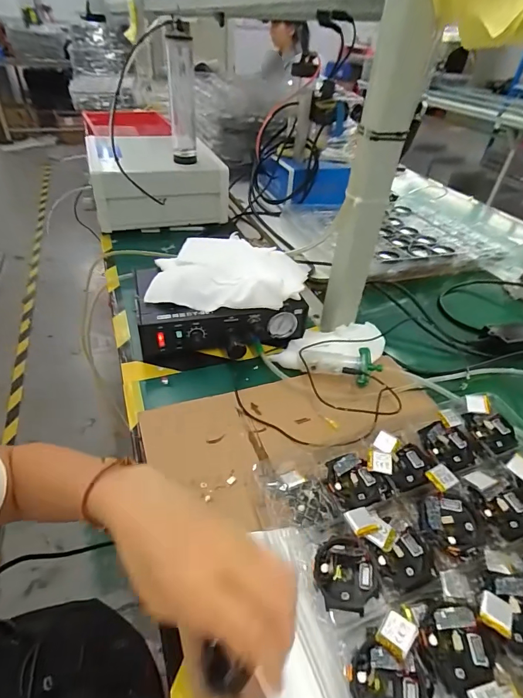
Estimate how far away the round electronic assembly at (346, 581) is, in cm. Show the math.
Edge pixels: (346, 536), (346, 612)
Physical size ≈ 6.0 cm
Apparent size = 612 - 536 = 76 px
Focal length ≈ 380 px
Depth = focal length · physical size / apparent size = 380 · 6.0 / 76 = 30.0 cm
